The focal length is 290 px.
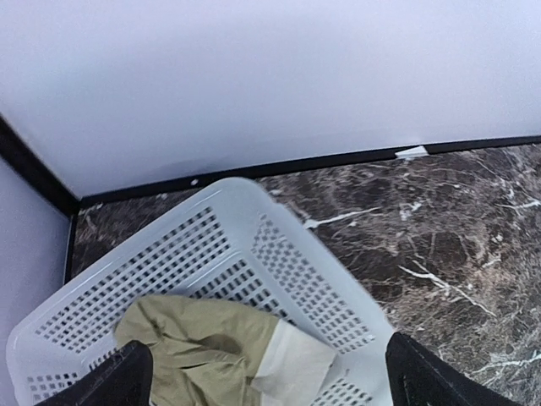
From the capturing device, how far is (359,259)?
0.353m

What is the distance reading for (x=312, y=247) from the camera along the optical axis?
10.01 inches

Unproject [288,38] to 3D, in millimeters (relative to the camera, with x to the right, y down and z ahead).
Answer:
(27, -176, 275)

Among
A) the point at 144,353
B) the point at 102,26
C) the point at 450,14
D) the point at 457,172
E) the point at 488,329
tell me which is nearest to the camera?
the point at 144,353

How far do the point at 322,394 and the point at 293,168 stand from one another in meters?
0.310

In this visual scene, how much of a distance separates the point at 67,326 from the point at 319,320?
0.281 metres

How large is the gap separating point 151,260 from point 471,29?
48.2 cm

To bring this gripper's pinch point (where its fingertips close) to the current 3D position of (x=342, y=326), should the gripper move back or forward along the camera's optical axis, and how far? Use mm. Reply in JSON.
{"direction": "forward", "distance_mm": 163}

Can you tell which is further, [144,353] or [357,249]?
[357,249]

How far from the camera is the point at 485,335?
0.281 m

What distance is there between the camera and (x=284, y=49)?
0.937 feet

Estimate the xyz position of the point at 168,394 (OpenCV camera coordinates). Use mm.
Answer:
(-106, 214, 266)

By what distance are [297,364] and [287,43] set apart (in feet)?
1.131

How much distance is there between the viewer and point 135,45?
24.9 centimetres

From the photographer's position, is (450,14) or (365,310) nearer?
(365,310)

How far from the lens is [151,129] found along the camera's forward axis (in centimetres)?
35.4

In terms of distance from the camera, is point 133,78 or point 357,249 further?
point 357,249

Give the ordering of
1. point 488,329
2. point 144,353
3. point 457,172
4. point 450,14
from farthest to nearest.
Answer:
1. point 457,172
2. point 488,329
3. point 450,14
4. point 144,353

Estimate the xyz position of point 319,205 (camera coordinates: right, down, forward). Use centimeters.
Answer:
(7.7, 0.1, 39.5)

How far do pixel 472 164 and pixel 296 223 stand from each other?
382mm

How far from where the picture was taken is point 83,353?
28.6cm

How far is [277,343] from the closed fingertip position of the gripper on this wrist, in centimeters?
22.3

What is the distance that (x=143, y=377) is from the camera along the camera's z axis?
3.30 inches

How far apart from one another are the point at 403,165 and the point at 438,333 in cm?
25.8

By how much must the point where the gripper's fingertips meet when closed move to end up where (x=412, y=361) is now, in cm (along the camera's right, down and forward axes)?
(4.4, -0.5, -1.9)

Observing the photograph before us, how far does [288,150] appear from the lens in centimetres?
42.9

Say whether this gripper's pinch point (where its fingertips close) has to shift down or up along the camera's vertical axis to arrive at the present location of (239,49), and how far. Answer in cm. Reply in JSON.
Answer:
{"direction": "up", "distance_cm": 21.8}
